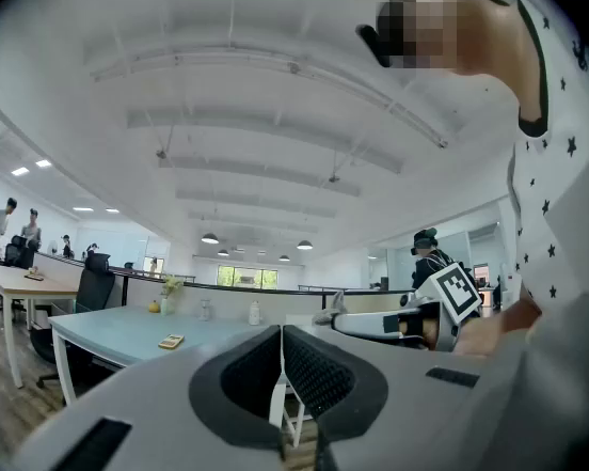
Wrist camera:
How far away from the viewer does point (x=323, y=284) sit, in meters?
around 5.36 meters
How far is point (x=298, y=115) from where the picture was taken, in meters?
around 2.32 meters
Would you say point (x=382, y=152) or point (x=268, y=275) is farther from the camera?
point (x=268, y=275)
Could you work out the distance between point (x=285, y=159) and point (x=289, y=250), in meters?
around 3.59 meters
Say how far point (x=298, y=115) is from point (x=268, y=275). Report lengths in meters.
around 4.64 meters
